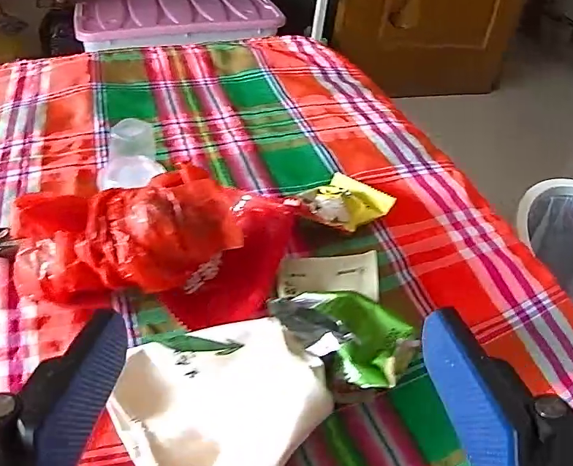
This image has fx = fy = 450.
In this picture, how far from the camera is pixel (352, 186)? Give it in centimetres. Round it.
29 centimetres
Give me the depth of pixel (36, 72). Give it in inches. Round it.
14 inches
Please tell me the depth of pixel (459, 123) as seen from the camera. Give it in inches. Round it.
56 inches
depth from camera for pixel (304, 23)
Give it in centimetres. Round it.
119 centimetres
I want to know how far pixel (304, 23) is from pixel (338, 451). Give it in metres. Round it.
1.22 metres
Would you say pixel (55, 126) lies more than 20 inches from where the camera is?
no
